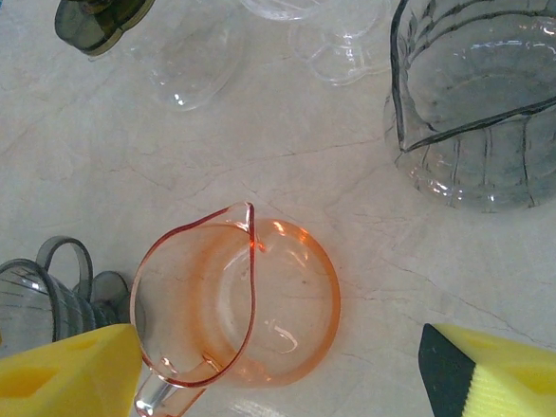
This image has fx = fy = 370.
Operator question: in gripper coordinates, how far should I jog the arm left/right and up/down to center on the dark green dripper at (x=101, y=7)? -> Left 113 millimetres / up 81 millimetres.
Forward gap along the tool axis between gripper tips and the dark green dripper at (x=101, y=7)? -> Approximately 198 millimetres.
